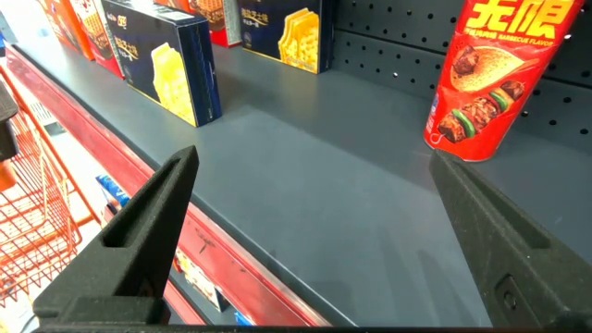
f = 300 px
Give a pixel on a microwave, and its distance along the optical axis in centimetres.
I can't tell, because I don't see any microwave.
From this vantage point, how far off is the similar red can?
26.2 centimeters
